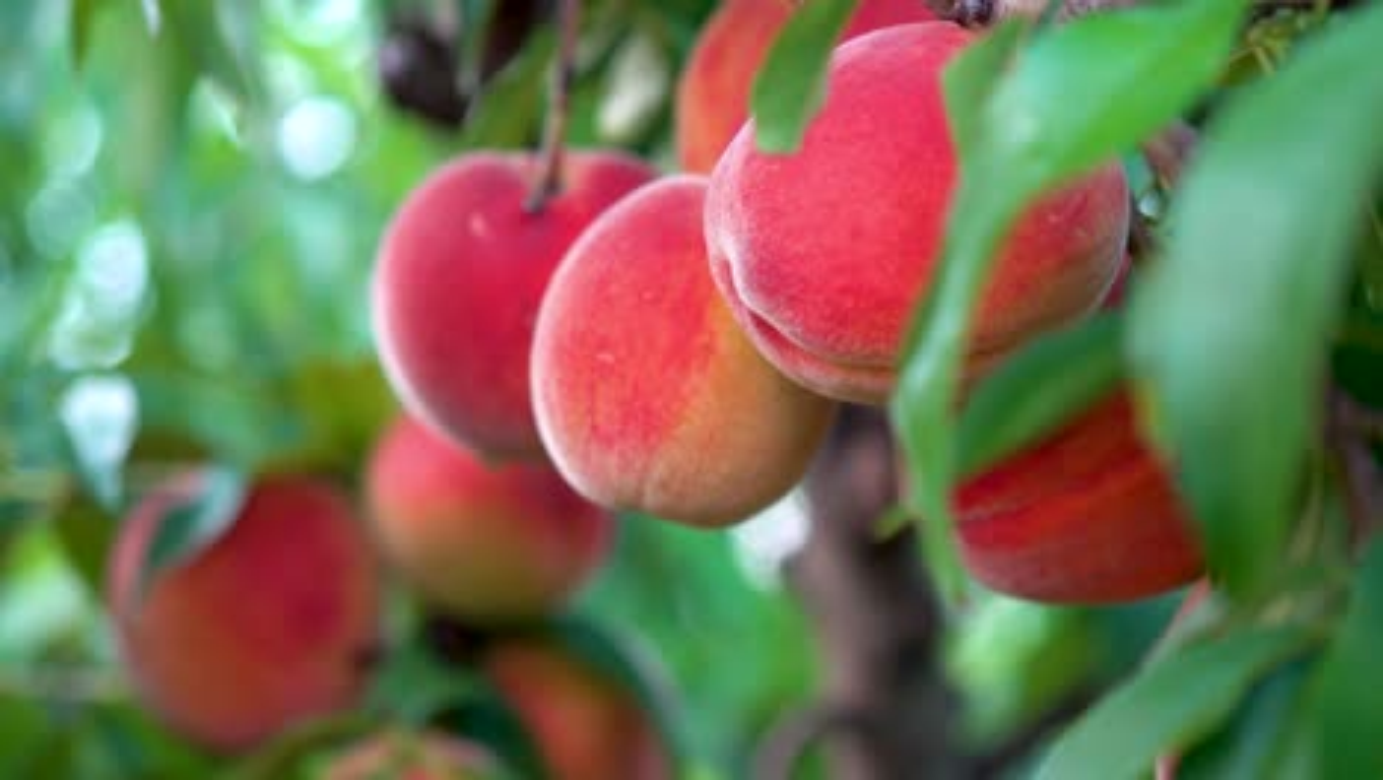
Quick check: width of the ripe peach at (888, 226)?
(A) 12.5 cm
(B) 6.8 cm
(B)
